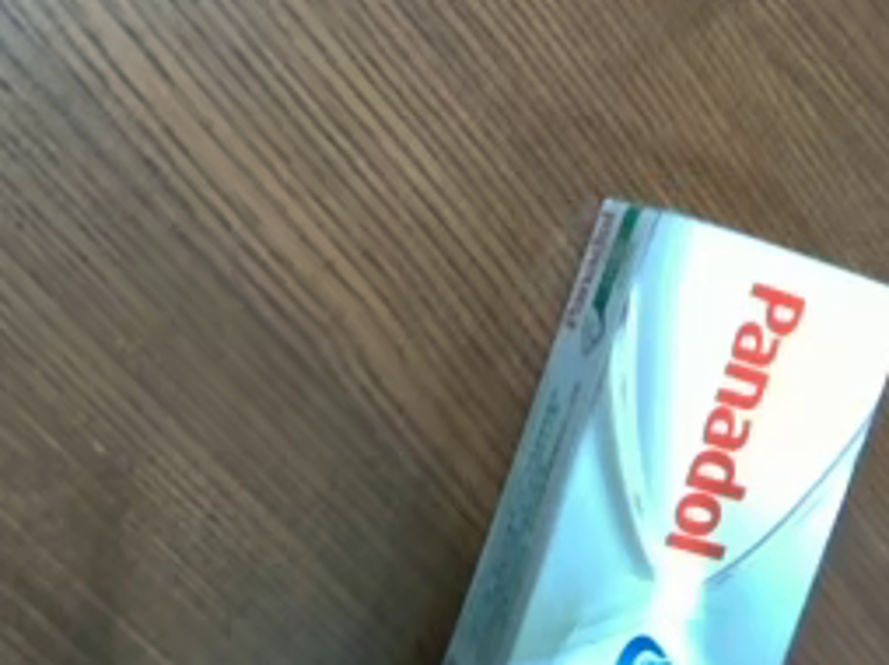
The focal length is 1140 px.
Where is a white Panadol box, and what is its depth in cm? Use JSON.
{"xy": [722, 358], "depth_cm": 19.0}
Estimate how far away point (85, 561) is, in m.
0.20
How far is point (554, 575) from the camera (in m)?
0.19
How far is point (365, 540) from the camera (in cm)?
20.6
